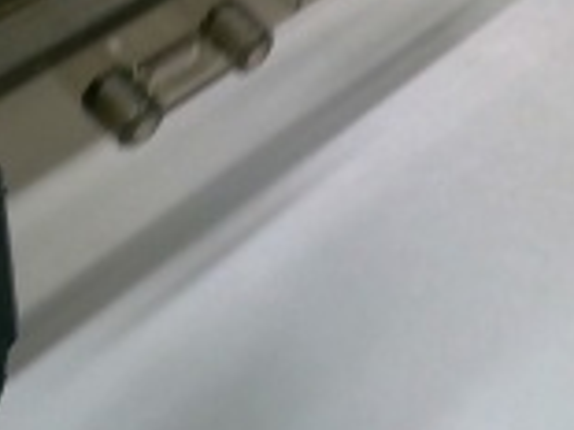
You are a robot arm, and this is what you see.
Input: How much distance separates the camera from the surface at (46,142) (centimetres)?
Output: Roughly 13.4 centimetres
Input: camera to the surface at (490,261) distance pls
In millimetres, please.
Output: Roughly 178 millimetres
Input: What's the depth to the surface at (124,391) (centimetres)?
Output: Roughly 15.8 centimetres
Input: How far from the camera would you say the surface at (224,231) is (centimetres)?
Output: Roughly 17.7 centimetres
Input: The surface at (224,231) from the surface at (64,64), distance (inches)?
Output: Roughly 2.6 inches
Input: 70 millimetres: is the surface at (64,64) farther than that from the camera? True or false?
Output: True
